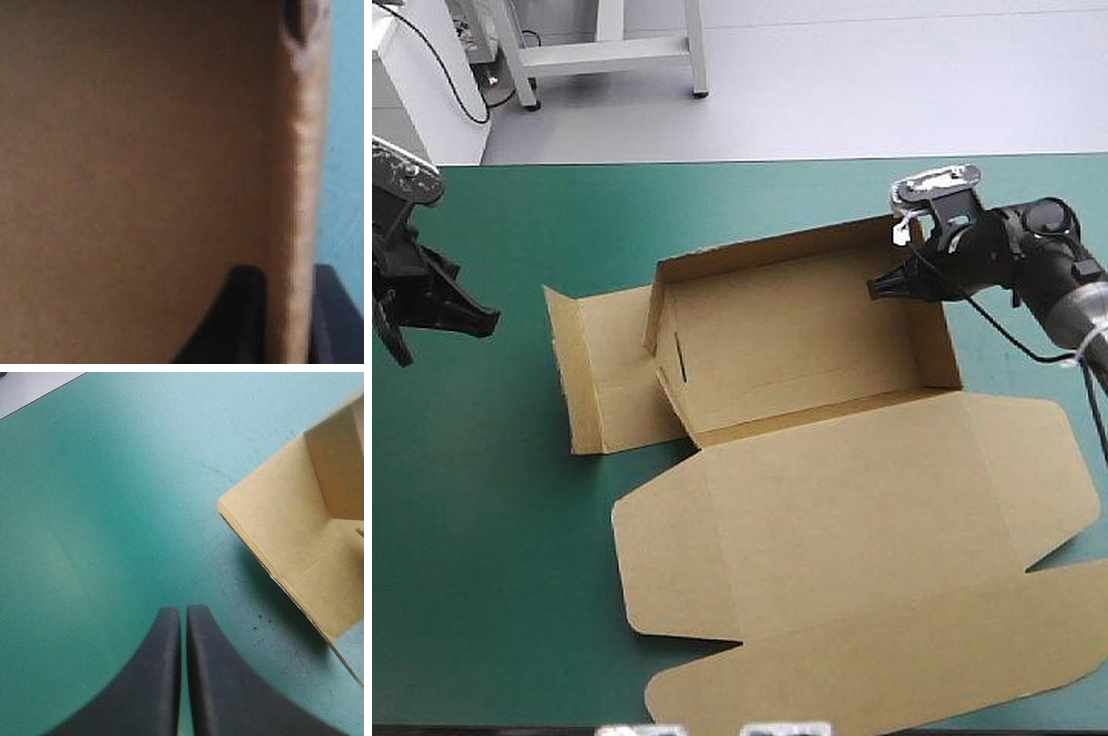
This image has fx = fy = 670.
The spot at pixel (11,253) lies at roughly 159 millimeters from the camera.
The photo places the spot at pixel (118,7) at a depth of 146 millimeters.
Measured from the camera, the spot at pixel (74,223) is 155 millimeters away.
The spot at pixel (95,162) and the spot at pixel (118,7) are 34 millimeters apart.
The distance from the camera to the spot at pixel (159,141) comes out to 150 millimeters.
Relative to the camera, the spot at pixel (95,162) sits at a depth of 153 millimeters.
